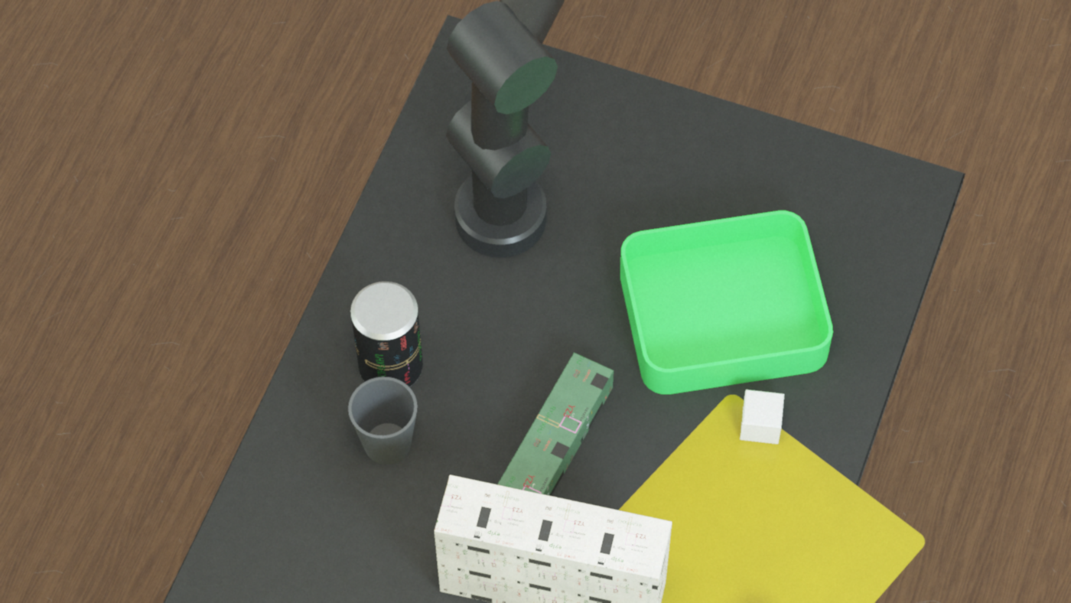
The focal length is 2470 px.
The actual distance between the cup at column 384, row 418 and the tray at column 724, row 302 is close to 0.38 metres.
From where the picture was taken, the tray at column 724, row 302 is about 2.57 metres away.
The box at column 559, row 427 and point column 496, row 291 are 0.19 metres apart.
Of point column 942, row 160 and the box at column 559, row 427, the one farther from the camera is point column 942, row 160.
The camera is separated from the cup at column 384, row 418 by 2.49 metres.
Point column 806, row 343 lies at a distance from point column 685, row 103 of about 0.32 metres.
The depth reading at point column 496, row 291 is 2.58 metres.
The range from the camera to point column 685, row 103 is 2.69 metres.
